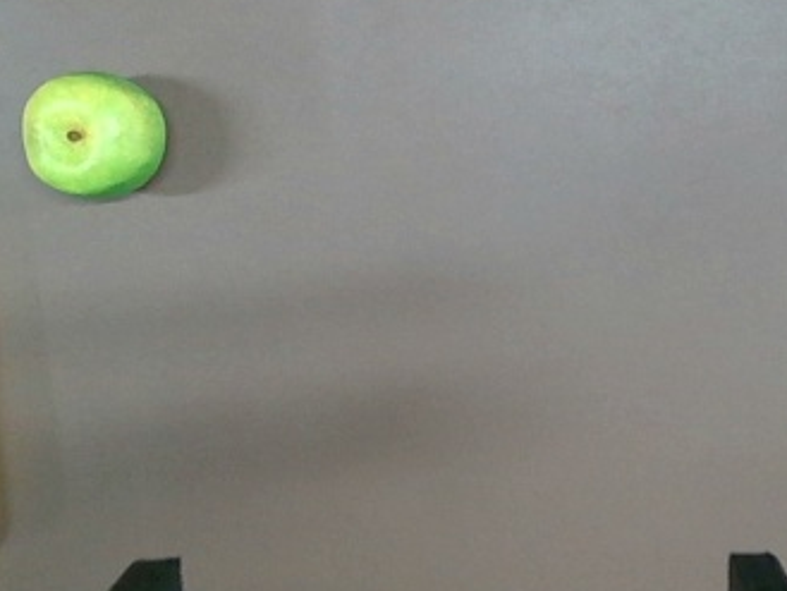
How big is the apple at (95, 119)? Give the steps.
Physical span ≈ 7.3 cm
Endpoints: (95, 75), (95, 197)
Span in the image = 197 - 75 = 122 px
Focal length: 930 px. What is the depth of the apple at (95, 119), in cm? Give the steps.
Depth = focal length · physical span / span in the image = 930 · 7.3 / 122 = 55.6 cm
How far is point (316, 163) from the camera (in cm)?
62.3
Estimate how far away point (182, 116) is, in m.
0.618
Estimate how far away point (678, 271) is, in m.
0.635
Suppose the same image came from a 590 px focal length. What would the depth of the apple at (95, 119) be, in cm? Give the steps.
Depth = focal length · physical span / span in the image = 590 · 7.3 / 122 = 35.3 cm
